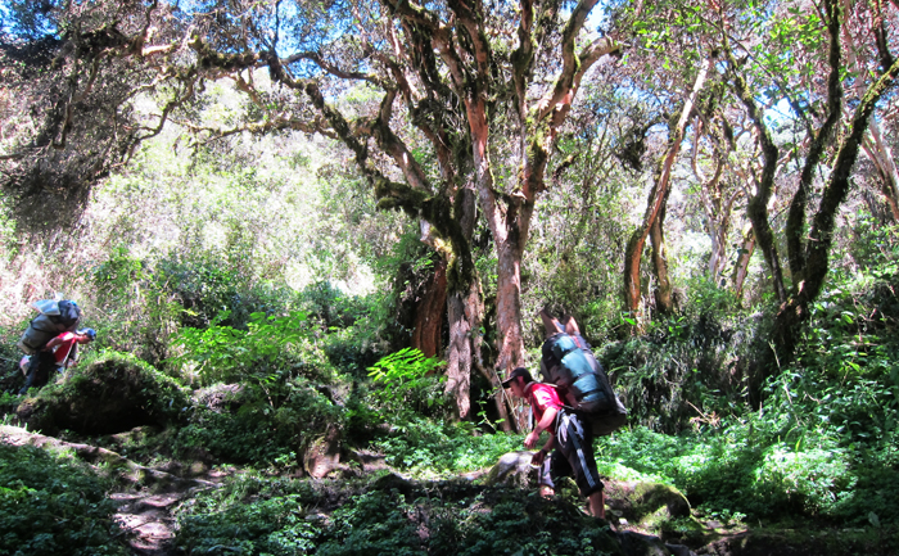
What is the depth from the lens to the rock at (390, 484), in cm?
456.2
